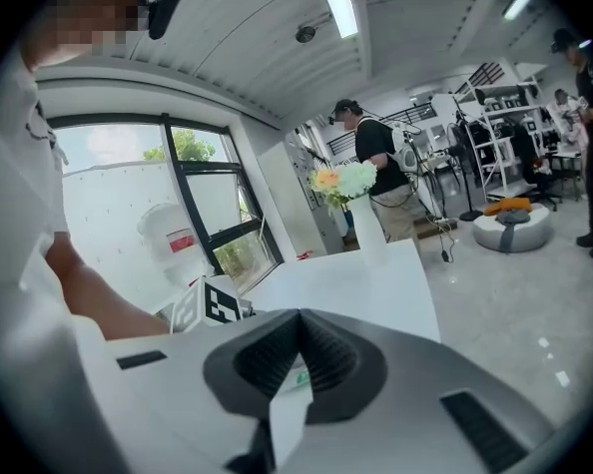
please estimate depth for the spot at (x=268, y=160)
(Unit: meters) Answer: I'd say 1.741 meters.
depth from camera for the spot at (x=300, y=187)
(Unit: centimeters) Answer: 168.0 centimeters.
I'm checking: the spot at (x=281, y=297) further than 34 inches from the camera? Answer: No
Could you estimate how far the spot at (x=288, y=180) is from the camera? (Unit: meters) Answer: The depth is 1.713 meters.
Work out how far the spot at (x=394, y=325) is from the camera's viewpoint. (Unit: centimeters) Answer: Close to 23.9 centimeters.
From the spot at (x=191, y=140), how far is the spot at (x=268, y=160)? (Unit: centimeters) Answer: Just about 101.8 centimeters.
